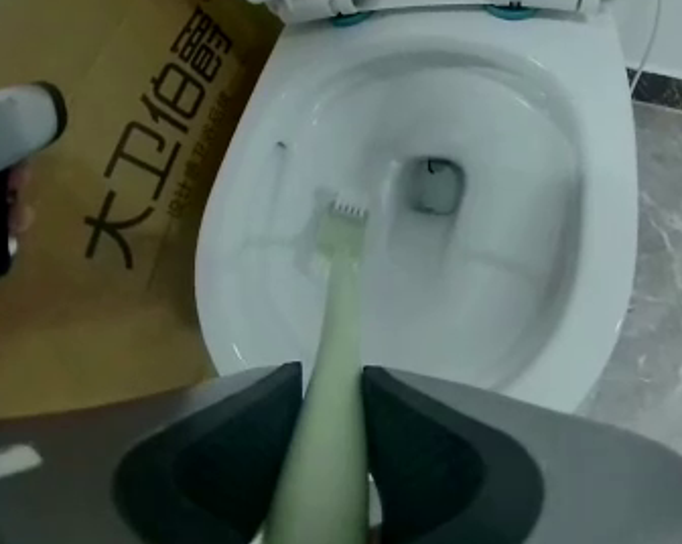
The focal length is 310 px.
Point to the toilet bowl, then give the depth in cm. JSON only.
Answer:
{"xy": [599, 216], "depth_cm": 16.7}

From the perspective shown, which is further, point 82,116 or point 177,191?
point 177,191

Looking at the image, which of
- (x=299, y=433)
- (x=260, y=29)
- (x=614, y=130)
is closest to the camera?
(x=299, y=433)

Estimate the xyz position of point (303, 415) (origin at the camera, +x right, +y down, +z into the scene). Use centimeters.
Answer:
(-1.4, 5.4, 11.2)

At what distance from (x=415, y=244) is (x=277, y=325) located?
211 mm

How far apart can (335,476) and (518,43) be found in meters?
0.315

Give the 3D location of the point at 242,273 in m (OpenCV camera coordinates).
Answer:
(-0.094, 0.002, 0.287)

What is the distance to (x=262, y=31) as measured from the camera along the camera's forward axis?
0.376 meters

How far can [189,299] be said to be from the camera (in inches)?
16.74

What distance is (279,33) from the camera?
1.323 feet

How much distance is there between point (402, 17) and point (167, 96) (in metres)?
0.284

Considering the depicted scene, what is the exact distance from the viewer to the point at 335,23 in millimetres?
261

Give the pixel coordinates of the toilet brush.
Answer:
(311, 520)

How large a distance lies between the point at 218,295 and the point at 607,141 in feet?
1.107

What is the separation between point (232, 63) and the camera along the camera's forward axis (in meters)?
0.356

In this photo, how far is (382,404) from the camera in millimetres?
101

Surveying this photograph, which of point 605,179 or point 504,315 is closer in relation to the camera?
point 605,179

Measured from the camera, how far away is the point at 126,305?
13.43 inches

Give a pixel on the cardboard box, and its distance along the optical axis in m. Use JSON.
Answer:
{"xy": [128, 197], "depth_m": 0.303}

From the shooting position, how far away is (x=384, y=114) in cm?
34.7
